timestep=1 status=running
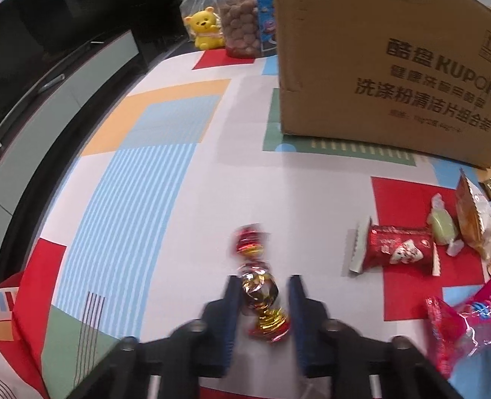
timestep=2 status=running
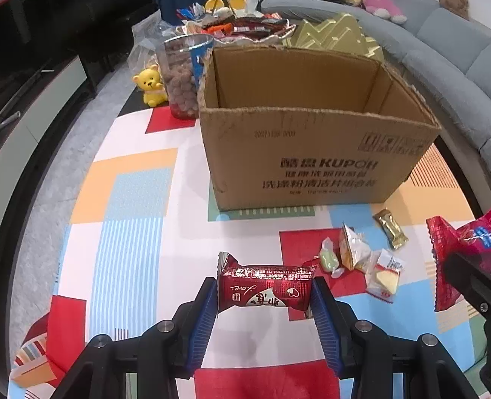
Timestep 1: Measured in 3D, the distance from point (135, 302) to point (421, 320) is 180 mm.
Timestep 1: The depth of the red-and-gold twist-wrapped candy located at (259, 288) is 106 mm.
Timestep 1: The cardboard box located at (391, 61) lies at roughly 104 mm from the camera.
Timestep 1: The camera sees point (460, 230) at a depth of 106 mm.
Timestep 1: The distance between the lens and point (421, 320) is 94 mm.
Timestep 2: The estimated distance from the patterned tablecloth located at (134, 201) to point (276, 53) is 271 mm.
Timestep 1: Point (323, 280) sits 121 mm from the camera.
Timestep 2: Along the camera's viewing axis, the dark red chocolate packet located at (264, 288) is 105 mm out.
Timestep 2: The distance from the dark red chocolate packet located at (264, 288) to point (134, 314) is 196 mm.
